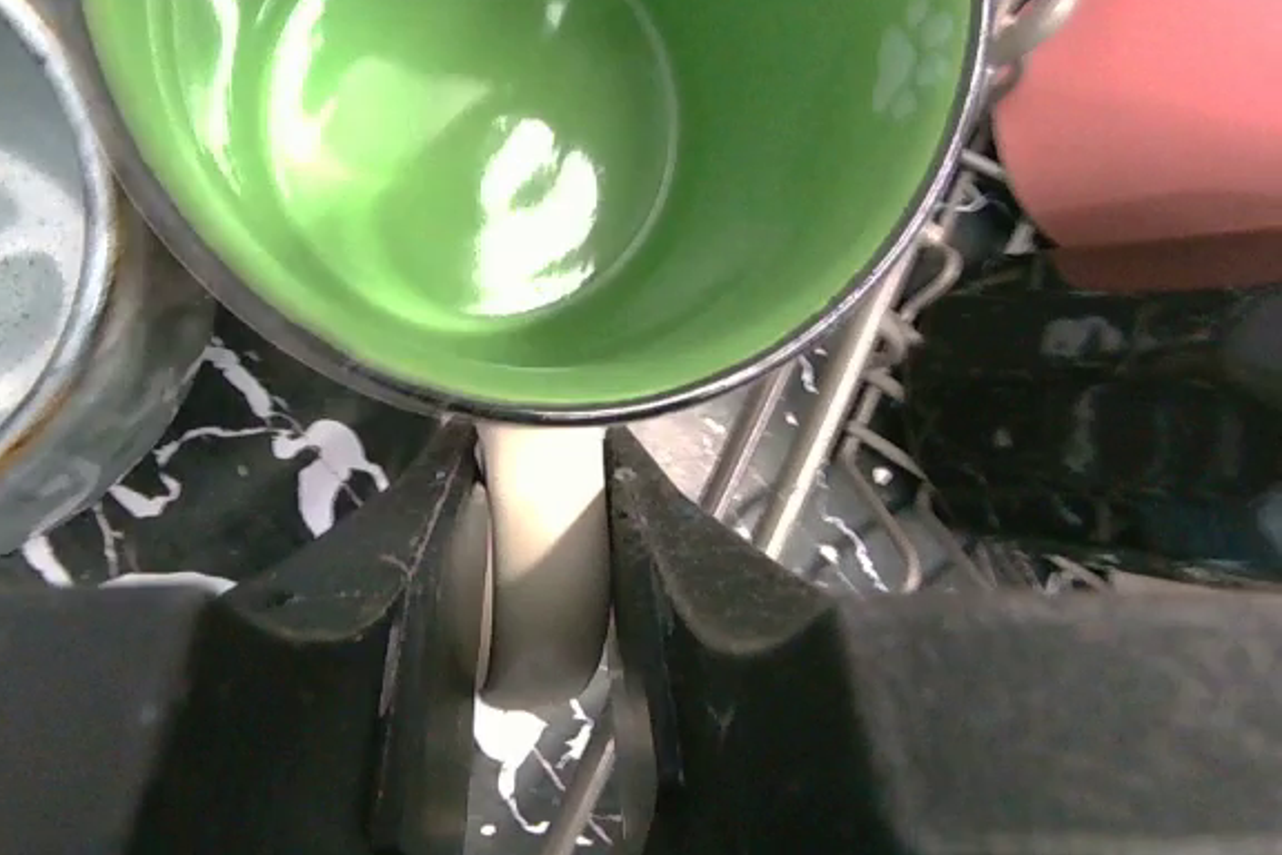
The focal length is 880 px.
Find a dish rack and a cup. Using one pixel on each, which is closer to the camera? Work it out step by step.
Dish rack: pixel (860, 457), depth ≈ 23.8 cm
Cup: pixel (541, 105), depth ≈ 16.0 cm
Depths: 16.0 < 23.8
Closer: cup
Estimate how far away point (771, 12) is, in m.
0.14
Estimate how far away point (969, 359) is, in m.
0.22
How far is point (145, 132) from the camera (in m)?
0.10
